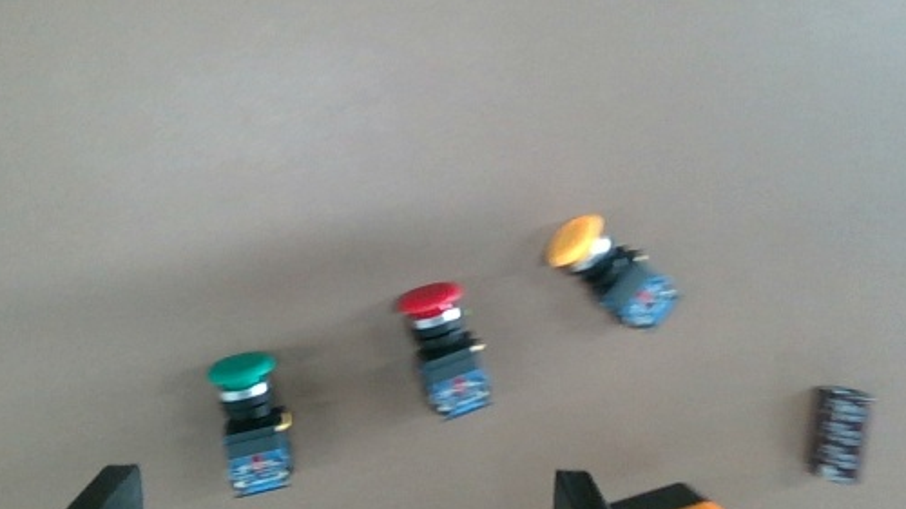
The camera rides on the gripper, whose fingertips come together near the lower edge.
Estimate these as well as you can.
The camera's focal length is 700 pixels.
In the pointing direction, the distance still to close between the jaws and the green button located at (234, 374) is 0.243 metres.
Taken left-right from the claw, the green button located at (234, 374) is located 0.085 metres to the left.
